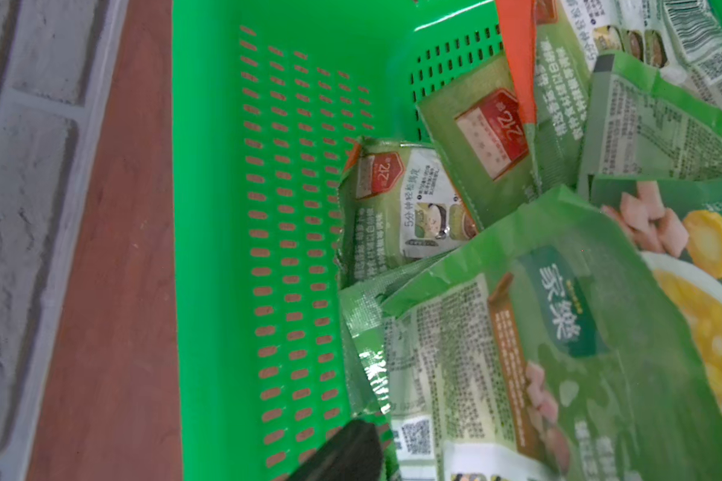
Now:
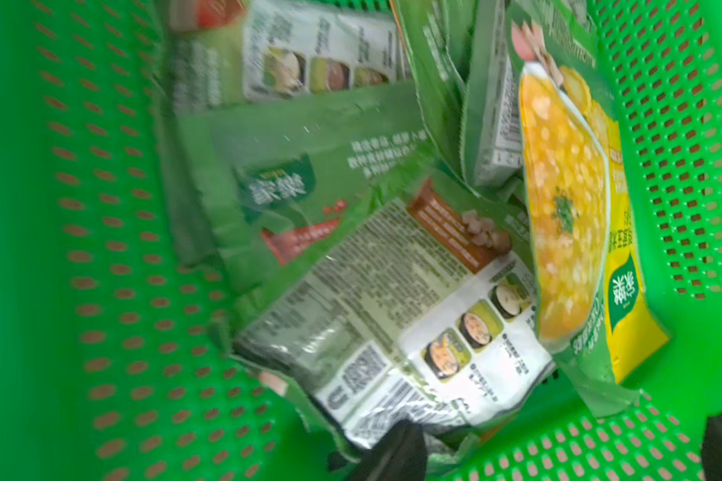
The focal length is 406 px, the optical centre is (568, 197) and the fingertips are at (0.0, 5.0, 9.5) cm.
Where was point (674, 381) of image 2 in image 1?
out of view
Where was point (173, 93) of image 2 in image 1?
[355, 256]
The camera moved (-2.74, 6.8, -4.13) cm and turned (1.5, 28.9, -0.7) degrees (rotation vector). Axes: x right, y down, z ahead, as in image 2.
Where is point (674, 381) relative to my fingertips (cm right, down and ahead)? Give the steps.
Match in image 1: out of view, so can't triangulate
Depth by eye ≈ 21.8 cm
Right of the camera ≈ 5.7 cm
Down from the camera ≈ 9.2 cm
Offset = (right, down, depth) - fingertips = (5.7, 9.2, 21.8) - (0.0, 5.0, 9.5) = (5.7, 4.2, 12.3) cm
If I closed now, would that point be between the fingertips? no
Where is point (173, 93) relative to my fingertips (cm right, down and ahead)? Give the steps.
Match in image 1: (355, 256)
Lens distortion: small
Without the rotation = (355, 256) rotated by (-1.5, -28.9, 0.7) degrees = (-52, 301)
Parallax in x = -52 - 173 = -225 px
Pixels from centre = -52 - 568 = -620 px
Depth = (focal length · move right - pixels from centre · move ahead) / parallax = (406 · (-2.74) - (-620) · (-4.13)) / (-225) = (-1112.44 - 2560.6) / (-225) = -3673.04 / (-225) = 16.3 cm
Right of the camera ≈ -15.9 cm
Down from the camera ≈ -4.0 cm
Offset = (right, down, depth) - fingertips = (-15.9, -4.0, 16.3) - (0.0, 5.0, 9.5) = (-15.9, -9.0, 6.8) cm
If I closed now, would that point be between the fingertips? no
